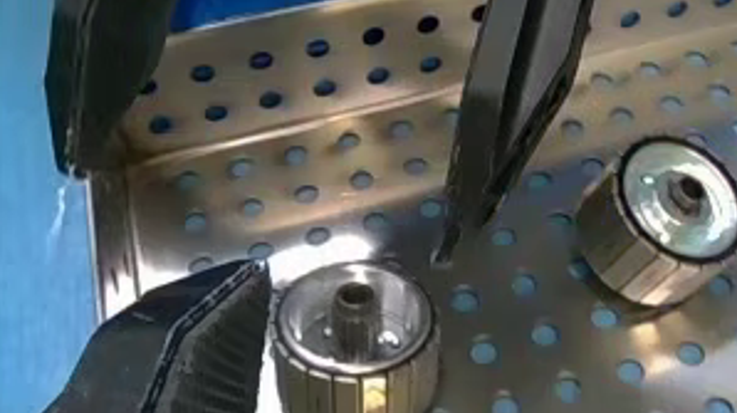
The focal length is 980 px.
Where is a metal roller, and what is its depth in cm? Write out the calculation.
Position in the image: (666, 221)
Edges: (602, 281), (720, 164)
Size in the image = sqrt((720 - 602)^2 + (281 - 164)^2) = 166 px
Real size: about 3.8 cm
Depth = focal length * real size / size in the image = 980 * 3.8 / 166 = 22.4 cm
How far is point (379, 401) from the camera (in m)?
0.195
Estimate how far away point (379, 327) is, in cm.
20.1
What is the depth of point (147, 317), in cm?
8.2
